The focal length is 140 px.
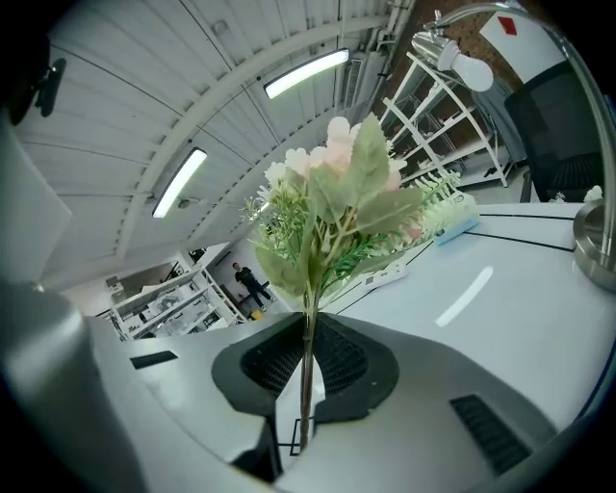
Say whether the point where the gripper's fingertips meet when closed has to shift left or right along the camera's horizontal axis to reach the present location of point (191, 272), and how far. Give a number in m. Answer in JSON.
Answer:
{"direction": "left", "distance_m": 2.413}

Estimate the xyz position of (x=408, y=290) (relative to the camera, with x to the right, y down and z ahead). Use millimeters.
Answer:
(215, 107, 274)

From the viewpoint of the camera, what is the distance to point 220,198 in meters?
3.08

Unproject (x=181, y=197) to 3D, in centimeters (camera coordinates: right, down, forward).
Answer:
(-229.4, -77.4, 204.5)

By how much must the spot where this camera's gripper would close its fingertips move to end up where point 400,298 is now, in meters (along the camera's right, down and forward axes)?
(0.202, 0.071, 0.165)

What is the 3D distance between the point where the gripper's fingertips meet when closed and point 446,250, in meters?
0.37

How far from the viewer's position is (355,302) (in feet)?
1.23

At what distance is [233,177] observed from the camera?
9.072 ft

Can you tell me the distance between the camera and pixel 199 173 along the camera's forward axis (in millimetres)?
1960

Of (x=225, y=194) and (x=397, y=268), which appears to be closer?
(x=397, y=268)

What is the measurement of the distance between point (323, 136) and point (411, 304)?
4.59 metres

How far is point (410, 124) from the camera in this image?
5.466ft

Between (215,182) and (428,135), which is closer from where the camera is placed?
(428,135)

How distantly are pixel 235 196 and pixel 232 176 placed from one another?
2.431 ft

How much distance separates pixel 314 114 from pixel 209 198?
2.90m

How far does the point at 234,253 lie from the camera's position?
14.876 feet

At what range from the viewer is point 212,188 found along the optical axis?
8.298ft

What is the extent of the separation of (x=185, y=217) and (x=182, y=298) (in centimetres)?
168.4

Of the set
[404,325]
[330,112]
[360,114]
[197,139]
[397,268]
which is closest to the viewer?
[404,325]

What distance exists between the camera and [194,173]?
6.163ft

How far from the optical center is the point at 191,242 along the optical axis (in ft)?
11.05

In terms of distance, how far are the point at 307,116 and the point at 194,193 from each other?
2708 mm

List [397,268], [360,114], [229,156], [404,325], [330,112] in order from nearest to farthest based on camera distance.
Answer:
[404,325] → [397,268] → [229,156] → [330,112] → [360,114]

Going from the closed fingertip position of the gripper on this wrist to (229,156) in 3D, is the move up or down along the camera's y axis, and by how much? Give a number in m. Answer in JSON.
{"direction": "up", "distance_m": 1.535}

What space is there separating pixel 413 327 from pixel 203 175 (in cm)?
303.4

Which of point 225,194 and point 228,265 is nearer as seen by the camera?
point 225,194

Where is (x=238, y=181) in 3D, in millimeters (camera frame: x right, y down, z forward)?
(-1648, -1372, 3014)
